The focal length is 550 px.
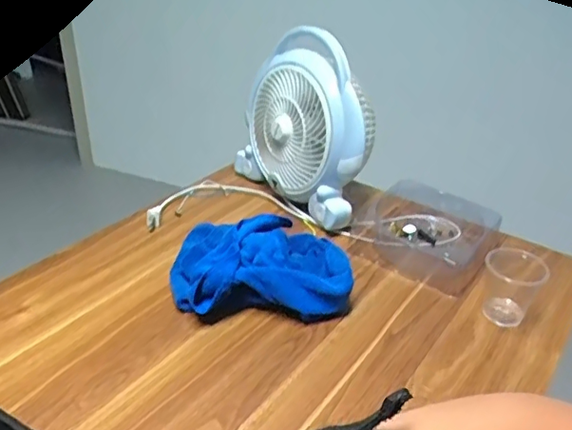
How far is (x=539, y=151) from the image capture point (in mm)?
560

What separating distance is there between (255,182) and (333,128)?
0.726 ft

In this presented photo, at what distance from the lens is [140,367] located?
1.899 feet

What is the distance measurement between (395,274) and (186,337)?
0.963ft

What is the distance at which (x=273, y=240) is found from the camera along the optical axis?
66.8 centimetres

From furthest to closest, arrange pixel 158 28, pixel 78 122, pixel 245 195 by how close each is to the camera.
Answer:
pixel 78 122, pixel 158 28, pixel 245 195

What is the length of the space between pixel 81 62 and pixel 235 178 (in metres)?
1.865

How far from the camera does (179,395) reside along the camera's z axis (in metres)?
0.545

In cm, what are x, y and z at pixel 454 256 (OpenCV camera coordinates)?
(24.5, 6.0, 79.5)

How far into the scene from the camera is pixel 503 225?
80.9 cm

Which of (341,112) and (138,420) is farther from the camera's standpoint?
(341,112)

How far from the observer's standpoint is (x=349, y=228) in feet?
2.649

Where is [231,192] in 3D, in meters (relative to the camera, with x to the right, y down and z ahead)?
(-0.091, -0.037, 0.908)

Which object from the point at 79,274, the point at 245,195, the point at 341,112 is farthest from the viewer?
the point at 245,195

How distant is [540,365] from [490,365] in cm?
6.2

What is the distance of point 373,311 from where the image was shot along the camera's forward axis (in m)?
0.664

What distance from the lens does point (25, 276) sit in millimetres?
706

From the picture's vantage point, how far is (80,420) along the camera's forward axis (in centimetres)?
51.9

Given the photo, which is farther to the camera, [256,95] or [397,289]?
[256,95]

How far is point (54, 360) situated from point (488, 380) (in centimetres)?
46.4

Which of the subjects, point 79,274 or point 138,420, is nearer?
point 138,420

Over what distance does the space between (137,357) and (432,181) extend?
1.684 feet

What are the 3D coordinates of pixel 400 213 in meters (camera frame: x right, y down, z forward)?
(0.192, -0.002, 0.915)
